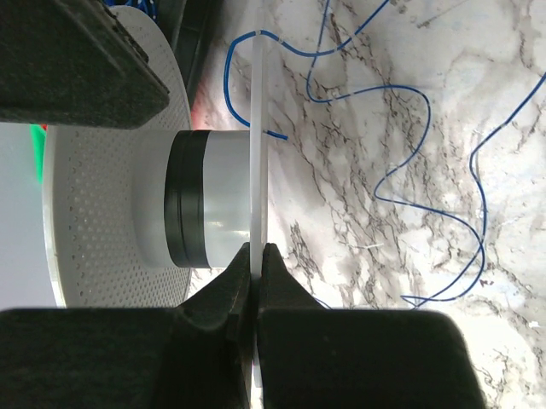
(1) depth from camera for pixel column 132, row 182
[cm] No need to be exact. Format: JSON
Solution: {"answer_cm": 15}
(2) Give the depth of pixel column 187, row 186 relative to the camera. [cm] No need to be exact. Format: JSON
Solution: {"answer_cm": 16}
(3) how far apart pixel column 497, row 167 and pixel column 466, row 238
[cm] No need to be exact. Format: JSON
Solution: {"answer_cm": 6}
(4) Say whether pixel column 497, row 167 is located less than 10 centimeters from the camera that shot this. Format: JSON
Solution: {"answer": false}
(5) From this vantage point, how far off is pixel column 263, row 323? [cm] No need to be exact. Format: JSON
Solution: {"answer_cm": 3}
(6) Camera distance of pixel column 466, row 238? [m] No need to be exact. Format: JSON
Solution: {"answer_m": 0.25}
